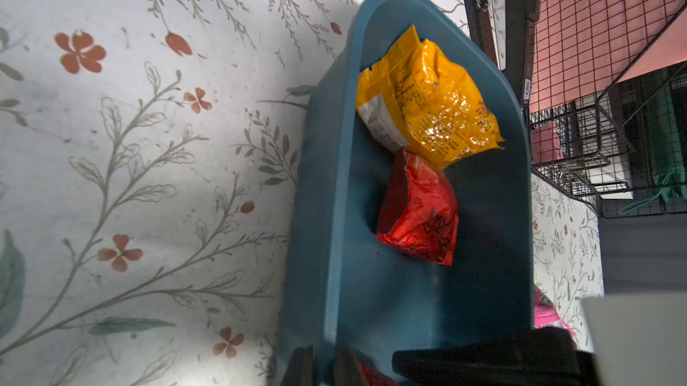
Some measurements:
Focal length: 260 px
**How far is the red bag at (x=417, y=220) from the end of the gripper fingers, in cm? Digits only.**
10.1

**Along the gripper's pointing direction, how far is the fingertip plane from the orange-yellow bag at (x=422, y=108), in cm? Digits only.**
10.0

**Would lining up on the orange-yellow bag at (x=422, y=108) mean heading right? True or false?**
True.

